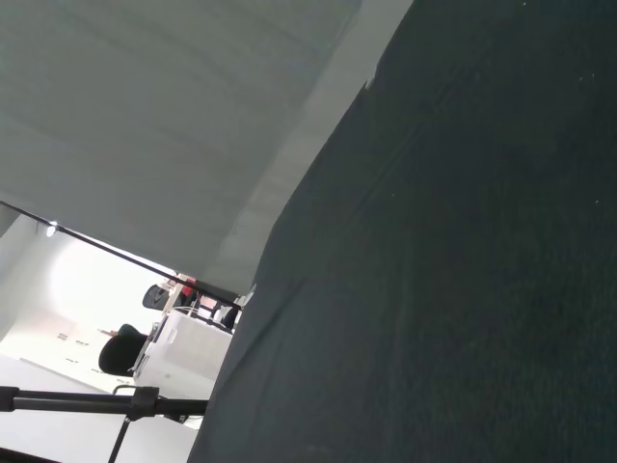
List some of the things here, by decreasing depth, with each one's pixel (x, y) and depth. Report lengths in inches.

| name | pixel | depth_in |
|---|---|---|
| white desk | [184, 357] | 101.9 |
| gray fabric backdrop | [176, 135] | 80.5 |
| black tripod stand | [146, 401] | 30.6 |

